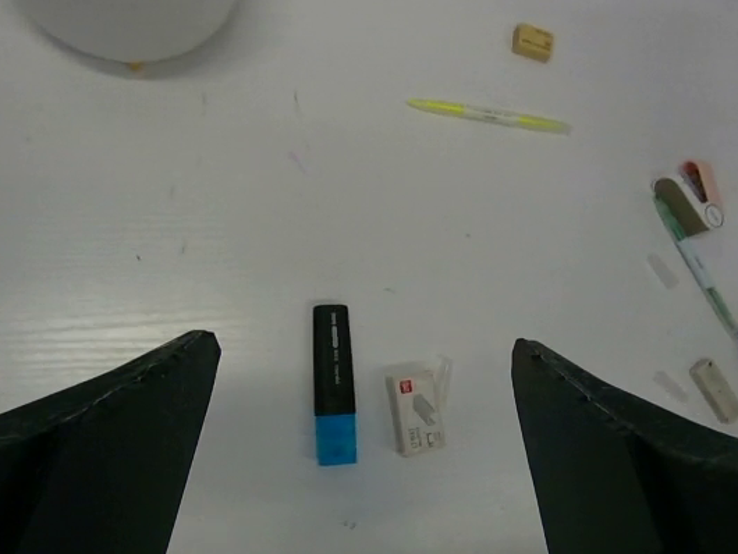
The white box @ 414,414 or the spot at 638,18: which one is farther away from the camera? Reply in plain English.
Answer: The spot at 638,18 is the more distant one.
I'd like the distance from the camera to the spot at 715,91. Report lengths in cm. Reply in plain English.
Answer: I'd say 51.5cm.
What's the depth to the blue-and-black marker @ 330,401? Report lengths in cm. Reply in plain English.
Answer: I'd say 35.4cm.
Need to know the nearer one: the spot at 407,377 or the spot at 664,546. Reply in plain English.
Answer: Going with the spot at 664,546.
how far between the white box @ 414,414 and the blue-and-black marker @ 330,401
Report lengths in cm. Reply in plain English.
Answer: Close to 5.8cm.
